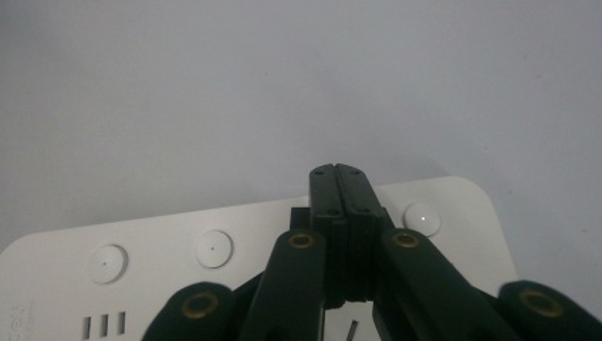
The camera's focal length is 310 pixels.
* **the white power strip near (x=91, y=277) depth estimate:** 118 millimeters
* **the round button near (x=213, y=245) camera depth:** 122 millimeters
